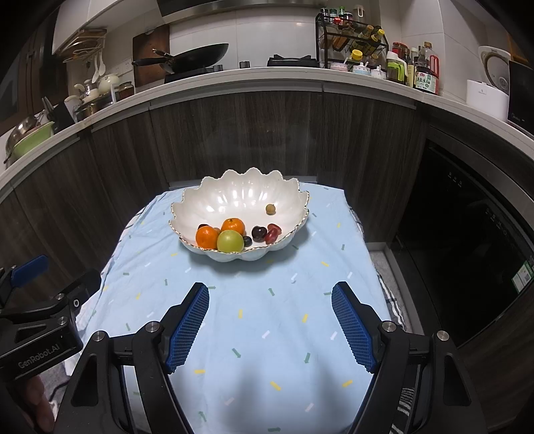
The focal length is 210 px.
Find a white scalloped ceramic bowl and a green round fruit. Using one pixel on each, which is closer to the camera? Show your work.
White scalloped ceramic bowl: at (242, 196), depth ≈ 50.7 cm
Green round fruit: at (230, 240), depth ≈ 34.7 cm
Compare the depths: 34.7 < 50.7
Closer: green round fruit
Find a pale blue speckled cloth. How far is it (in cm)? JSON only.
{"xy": [271, 361], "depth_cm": 23.1}
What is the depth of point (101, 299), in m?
0.284
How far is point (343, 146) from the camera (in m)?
0.639
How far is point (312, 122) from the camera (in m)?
0.593
